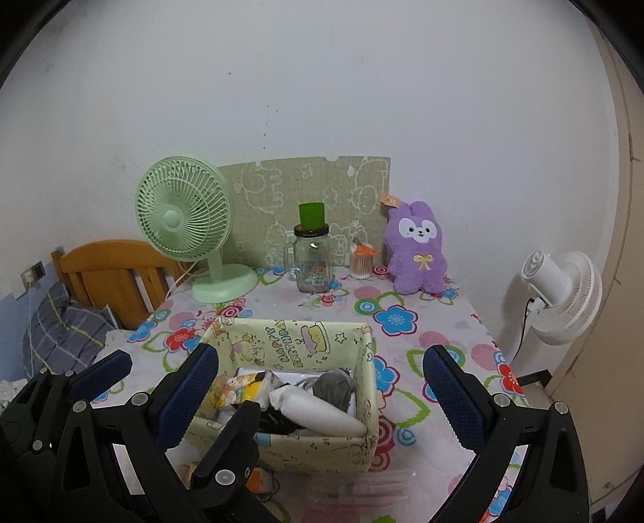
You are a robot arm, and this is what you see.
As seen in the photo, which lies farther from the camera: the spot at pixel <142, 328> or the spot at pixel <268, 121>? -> The spot at pixel <268, 121>.
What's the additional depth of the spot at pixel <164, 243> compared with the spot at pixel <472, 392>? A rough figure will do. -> 14 inches.
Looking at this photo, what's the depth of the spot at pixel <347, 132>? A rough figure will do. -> 20 inches.
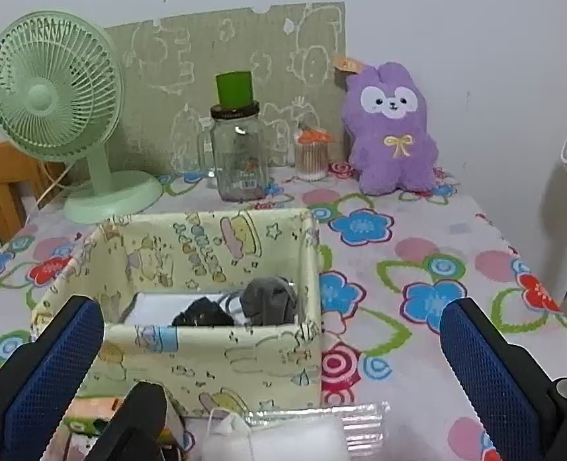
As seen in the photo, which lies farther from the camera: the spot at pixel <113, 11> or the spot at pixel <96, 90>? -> The spot at pixel <113, 11>.
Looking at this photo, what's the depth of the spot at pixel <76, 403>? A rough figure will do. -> 9 inches.
